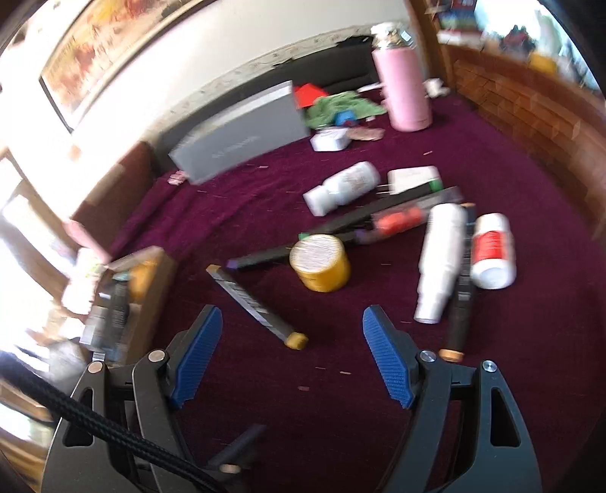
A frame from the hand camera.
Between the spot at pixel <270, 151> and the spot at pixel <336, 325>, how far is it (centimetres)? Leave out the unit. 36.9
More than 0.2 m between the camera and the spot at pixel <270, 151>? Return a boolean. true
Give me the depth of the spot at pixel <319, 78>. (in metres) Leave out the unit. 1.112
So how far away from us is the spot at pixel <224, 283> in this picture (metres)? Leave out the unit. 0.237
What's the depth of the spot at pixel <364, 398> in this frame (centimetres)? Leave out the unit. 13.0
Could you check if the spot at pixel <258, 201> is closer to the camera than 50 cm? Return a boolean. true
